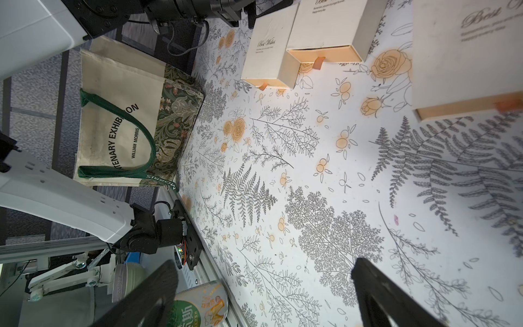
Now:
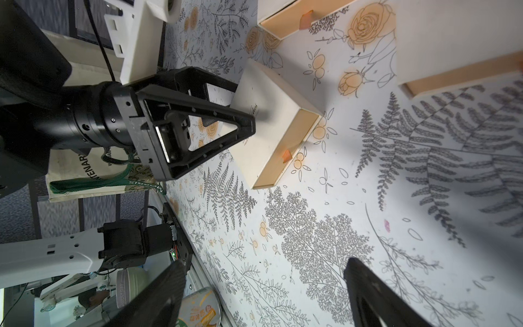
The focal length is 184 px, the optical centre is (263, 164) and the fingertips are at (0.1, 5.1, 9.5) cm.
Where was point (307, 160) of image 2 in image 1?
[329, 165]
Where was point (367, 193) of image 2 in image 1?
[381, 194]
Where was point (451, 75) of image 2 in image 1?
[452, 106]
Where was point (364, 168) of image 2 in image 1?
[379, 173]
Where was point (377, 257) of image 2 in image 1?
[386, 246]
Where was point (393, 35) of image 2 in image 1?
[407, 75]
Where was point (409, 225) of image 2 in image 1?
[414, 219]
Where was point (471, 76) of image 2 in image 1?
[465, 109]
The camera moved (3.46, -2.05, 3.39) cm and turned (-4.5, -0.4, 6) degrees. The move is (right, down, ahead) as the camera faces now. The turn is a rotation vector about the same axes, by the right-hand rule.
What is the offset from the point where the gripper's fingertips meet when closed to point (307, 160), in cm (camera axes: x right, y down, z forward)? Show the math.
Same point in image 1: (329, 165)
Lens distortion: small
Without the rotation = (329, 165) rotated by (4.5, 0.4, -6) degrees = (330, 144)
Parallax in x = 330 - 307 = 23 px
Pixels from centre = 330 - 263 = 67 px
Depth = (focal length · move right - pixels from centre · move ahead) / parallax = (184 · 3.46 - 67 · 3.39) / 23 = (636.64 - 227.13) / 23 = 409.51 / 23 = 17.8 cm
Right of the camera = (x - centre x) · depth / focal length = (307 - 263) · 17.8 / 184 = 4.3 cm
Down from the camera = (y - centre y) · depth / focal length = (160 - 164) · 17.8 / 184 = -0.4 cm
Offset = (right, down, depth) - fingertips = (4.3, -0.4, 17.8) - (0.1, 5.1, 9.5) = (4.2, -5.5, 8.3) cm
If I closed now, would that point be between the fingertips? no
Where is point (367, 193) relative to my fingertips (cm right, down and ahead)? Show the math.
Same point in image 1: (381, 194)
Lens distortion: small
Without the rotation = (381, 194) rotated by (4.5, 0.4, -6) degrees = (384, 167)
Parallax in y = 167 - 193 = -26 px
Pixels from centre = 167 - 164 = 3 px
Depth = (focal length · move down - pixels from centre · move ahead) / parallax = (184 · (-2.05) - 3 · 3.39) / (-26) = (-377.2 - 10.17) / (-26) = -387.37 / (-26) = 14.9 cm
Right of the camera = (x - centre x) · depth / focal length = (367 - 263) · 14.9 / 184 = 8.4 cm
Down from the camera = (y - centre y) · depth / focal length = (193 - 164) · 14.9 / 184 = 2.3 cm
Offset = (right, down, depth) - fingertips = (8.4, 2.3, 14.9) - (0.1, 5.1, 9.5) = (8.3, -2.8, 5.4) cm
If I closed now, would that point be between the fingertips? no
